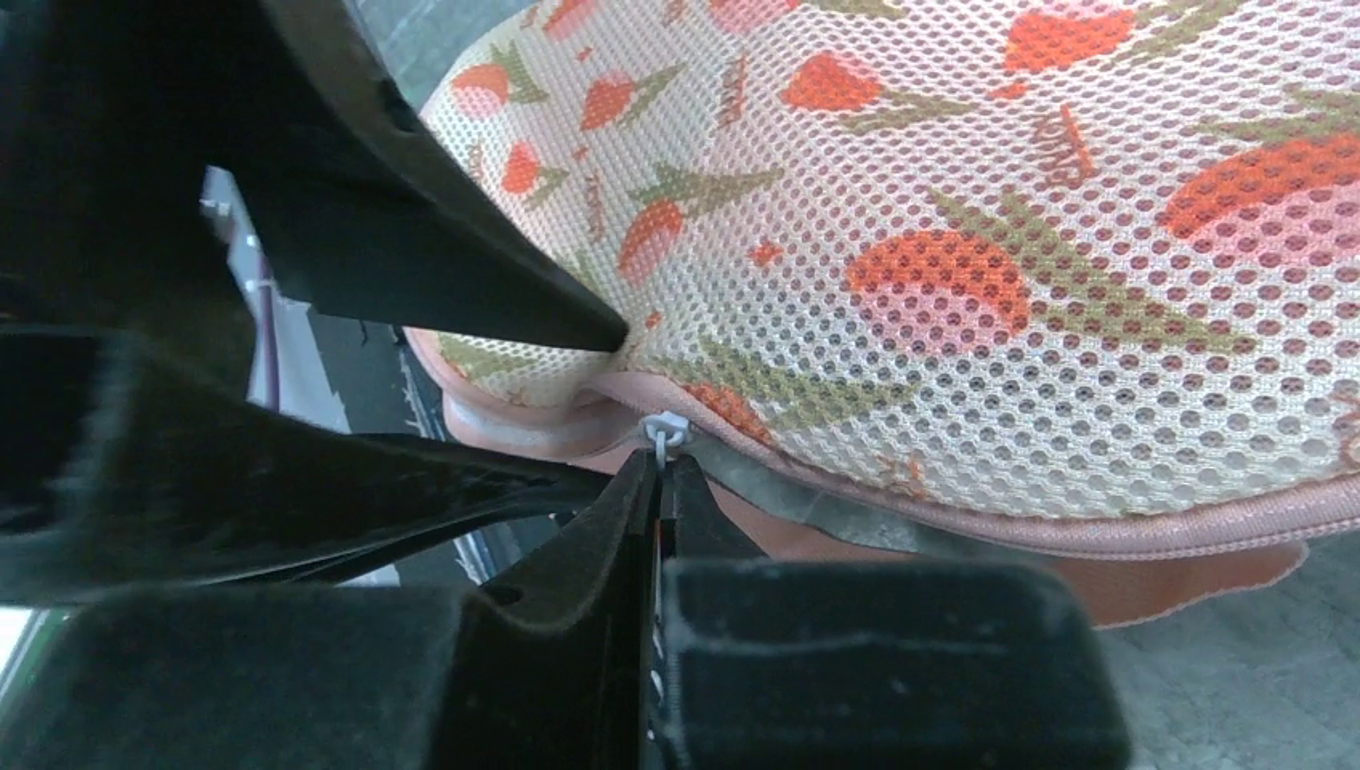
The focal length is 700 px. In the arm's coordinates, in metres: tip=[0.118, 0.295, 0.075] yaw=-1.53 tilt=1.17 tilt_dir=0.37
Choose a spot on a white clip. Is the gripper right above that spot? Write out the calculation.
White clip: at (663, 425)
Where the gripper would land: (665, 469)
Error right in the picture ≈ 0.003 m
Error up in the picture ≈ 0.009 m
Picture right, in the arm's axes = (cos(yaw), sin(yaw)) = (cos(-1.53), sin(-1.53)) = (0.041, -0.999)
Picture up, in the arm's axes = (-sin(yaw), cos(yaw)) = (0.999, 0.041)
Move = error right × picture right + error up × picture up = 0.003 × (0.041, -0.999) + 0.009 × (0.999, 0.041) = (0.009, -0.003) m
Goal = tip + move = (0.118, 0.295) + (0.009, -0.003) = (0.127, 0.292) m
Length of the move = √(0.009² + (-0.003)²) = 0.009 m
Lined up (within 0.02 m)? 0.009 < 0.02, so yes
